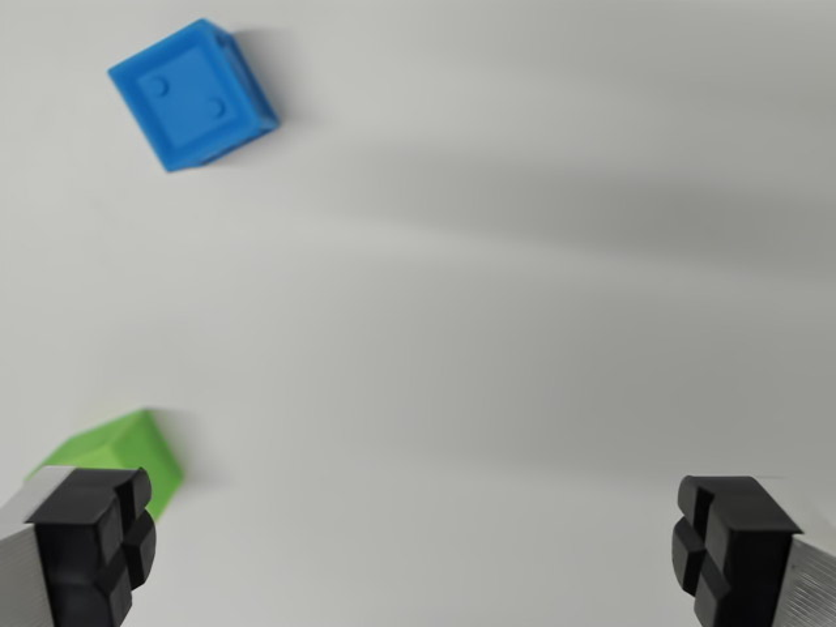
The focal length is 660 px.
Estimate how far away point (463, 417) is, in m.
0.411
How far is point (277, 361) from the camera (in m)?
0.401
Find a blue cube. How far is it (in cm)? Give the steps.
Location: (192, 94)
Edge pixels: (141, 126), (248, 68)
Apparent size = √((248 − 141)² + (126 − 68)²) = 122 px
True size ≈ 6.1 cm
Distance = focal length × true size ÷ apparent size = 660 × 6.1 ÷ 122 = 33.0 cm
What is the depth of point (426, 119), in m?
0.371
